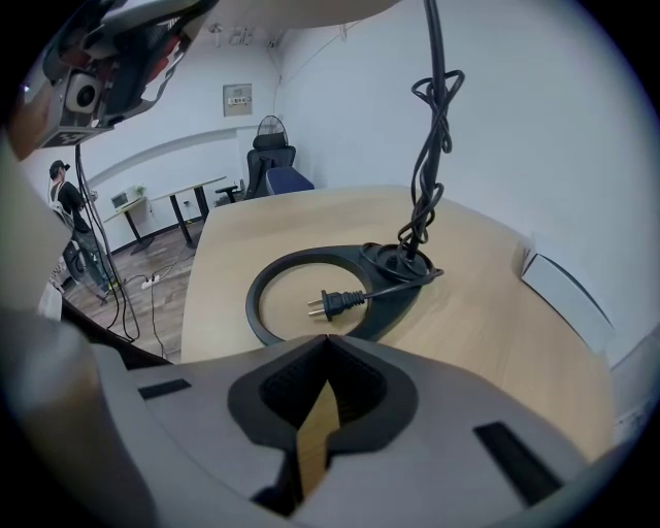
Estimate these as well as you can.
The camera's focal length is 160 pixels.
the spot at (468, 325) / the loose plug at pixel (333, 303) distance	0.16 metres
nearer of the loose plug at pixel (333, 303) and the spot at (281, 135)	The loose plug at pixel (333, 303)
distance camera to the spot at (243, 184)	2.34 metres
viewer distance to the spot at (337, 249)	0.21 metres
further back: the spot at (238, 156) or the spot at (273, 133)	The spot at (238, 156)
